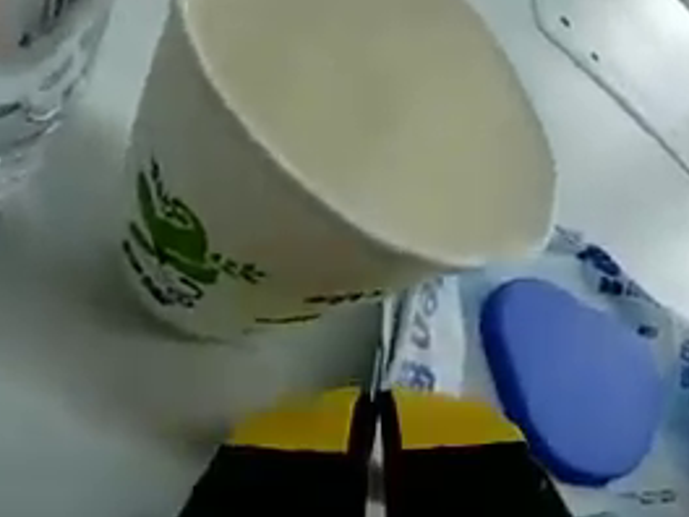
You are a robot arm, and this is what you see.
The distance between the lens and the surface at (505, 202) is 94 millimeters.
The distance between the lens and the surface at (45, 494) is 99 millimeters.
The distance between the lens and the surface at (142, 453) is 115 millimeters.
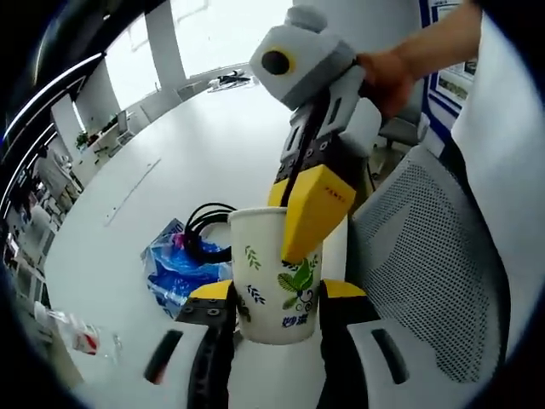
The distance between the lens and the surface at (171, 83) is 2119 millimeters.
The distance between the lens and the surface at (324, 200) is 81 millimeters.
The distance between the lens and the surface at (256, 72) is 118 millimeters.
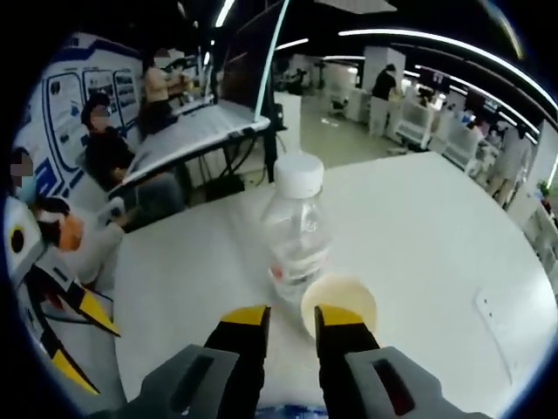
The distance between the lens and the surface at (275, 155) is 499 millimeters.
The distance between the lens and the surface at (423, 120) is 1606 millimeters.
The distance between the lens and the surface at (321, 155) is 2145 millimeters.
